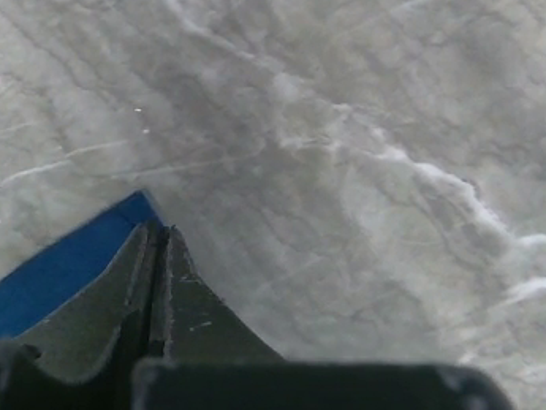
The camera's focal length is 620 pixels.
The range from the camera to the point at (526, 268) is 194 millimetres.
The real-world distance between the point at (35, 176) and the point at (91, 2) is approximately 45 millimetres.
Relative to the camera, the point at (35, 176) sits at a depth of 149 millimetres.
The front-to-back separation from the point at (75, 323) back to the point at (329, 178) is 84 millimetres.
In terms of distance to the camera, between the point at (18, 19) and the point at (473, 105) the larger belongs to the point at (473, 105).
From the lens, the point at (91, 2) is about 137 millimetres away.
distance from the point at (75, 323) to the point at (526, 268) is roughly 149 millimetres
